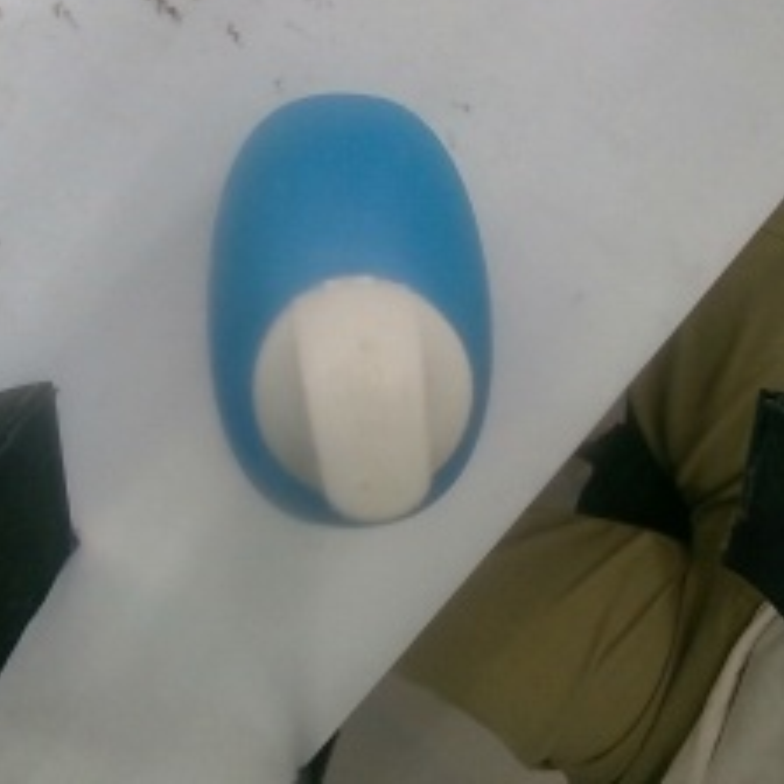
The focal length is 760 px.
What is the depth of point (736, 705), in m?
0.434
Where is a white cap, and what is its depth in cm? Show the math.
Position in the image: (362, 369)
Edges: (278, 318), (446, 461)
Apparent size = sqrt((446 - 278)^2 + (461 - 318)^2) = 221 px
Real size: about 3.2 cm
Distance from the camera = focal length * real size / apparent size = 760 * 3.2 / 221 = 11.0 cm
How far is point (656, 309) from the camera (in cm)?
30.1
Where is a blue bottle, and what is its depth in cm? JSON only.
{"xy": [351, 313], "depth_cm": 10.8}
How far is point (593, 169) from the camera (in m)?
0.289
